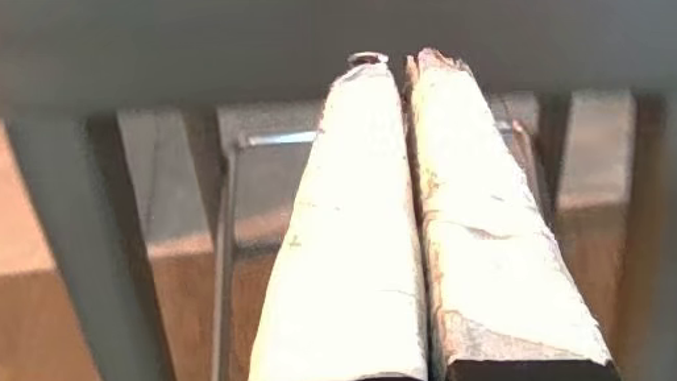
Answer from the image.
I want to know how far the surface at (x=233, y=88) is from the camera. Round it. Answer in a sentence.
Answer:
It's roughly 16 inches from the lens.
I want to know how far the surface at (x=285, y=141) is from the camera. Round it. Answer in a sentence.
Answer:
It's roughly 48 inches from the lens.
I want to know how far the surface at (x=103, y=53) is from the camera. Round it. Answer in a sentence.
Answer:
It's roughly 15 inches from the lens.
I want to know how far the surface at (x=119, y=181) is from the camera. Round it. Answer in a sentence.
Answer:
It's roughly 19 inches from the lens.
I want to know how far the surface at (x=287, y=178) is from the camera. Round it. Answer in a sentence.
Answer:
It's roughly 47 inches from the lens.
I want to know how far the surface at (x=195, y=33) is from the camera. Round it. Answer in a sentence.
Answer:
It's roughly 15 inches from the lens.
